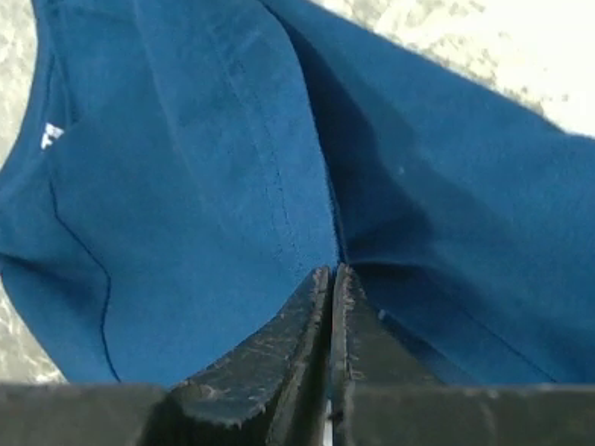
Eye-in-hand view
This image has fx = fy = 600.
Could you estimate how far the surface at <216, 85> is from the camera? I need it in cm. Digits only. 22.5
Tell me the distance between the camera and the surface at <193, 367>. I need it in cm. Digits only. 25.8
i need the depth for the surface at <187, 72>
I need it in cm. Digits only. 23.3
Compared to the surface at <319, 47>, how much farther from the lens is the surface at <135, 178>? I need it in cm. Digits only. 7.7
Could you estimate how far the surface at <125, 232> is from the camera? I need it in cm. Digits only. 29.3
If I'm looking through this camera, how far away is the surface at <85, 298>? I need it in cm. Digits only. 31.1
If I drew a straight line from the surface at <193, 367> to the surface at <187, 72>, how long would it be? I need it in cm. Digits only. 12.2
